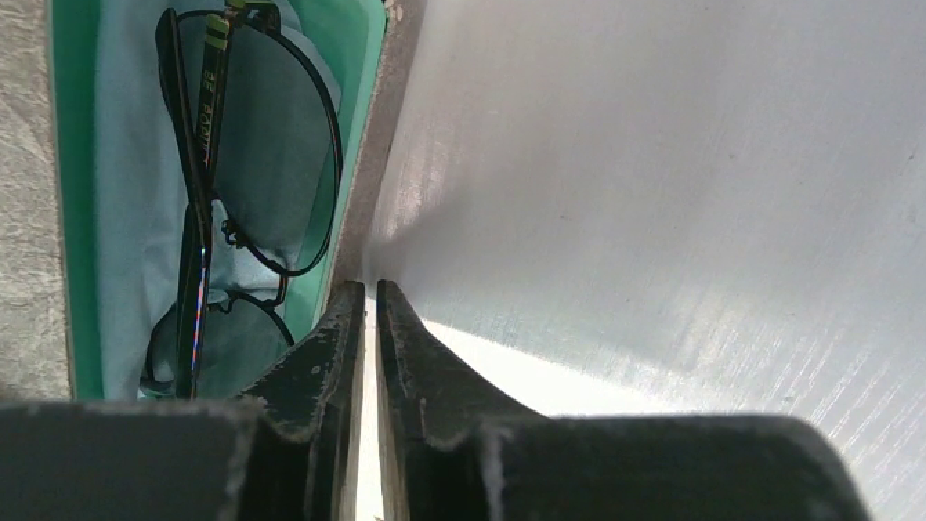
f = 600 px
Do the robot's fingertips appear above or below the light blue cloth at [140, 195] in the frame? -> In the frame, the robot's fingertips are below the light blue cloth at [140, 195].
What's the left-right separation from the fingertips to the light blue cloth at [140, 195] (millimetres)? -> Roughly 56mm to the left for the light blue cloth at [140, 195].
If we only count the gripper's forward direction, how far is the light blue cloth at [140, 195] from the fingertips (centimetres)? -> 1.6cm along the approach axis.
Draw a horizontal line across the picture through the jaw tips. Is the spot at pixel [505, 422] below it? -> Yes.
